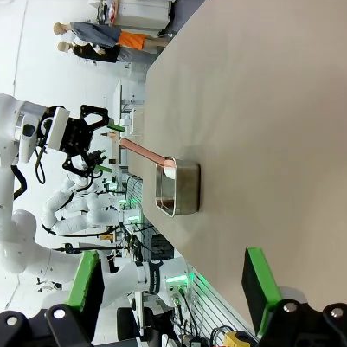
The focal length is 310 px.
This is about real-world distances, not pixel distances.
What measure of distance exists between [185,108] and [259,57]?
34.6cm

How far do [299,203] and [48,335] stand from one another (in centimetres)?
31.5

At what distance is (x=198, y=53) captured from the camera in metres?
0.665

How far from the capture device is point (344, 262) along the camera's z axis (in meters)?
0.267

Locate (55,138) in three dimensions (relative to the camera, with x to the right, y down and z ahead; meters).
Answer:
(-0.213, -0.063, 0.544)

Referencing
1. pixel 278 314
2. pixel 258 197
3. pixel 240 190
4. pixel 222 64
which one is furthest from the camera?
pixel 222 64

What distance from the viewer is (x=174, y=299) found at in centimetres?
109.4

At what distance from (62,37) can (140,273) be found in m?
4.063

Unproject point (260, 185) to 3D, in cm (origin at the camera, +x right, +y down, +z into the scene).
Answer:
(12.0, 1.7, 42.8)

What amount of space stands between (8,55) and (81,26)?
4.691 ft

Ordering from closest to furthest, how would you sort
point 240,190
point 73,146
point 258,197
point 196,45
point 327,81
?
point 327,81
point 258,197
point 240,190
point 73,146
point 196,45

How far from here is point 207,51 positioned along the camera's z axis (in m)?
0.615

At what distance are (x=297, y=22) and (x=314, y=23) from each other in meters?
0.035

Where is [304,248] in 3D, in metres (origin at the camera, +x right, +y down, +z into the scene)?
(0.148, 0.084, 0.330)

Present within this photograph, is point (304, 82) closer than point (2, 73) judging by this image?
Yes

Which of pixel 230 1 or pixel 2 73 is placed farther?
pixel 2 73

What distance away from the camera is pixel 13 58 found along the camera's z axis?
3923 mm

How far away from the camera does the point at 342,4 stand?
258 millimetres

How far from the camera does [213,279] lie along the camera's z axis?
0.573m

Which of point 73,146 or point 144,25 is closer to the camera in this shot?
point 73,146

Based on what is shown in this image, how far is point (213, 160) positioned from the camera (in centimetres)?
58.9

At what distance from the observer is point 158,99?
1029mm

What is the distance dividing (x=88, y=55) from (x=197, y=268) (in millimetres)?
3846
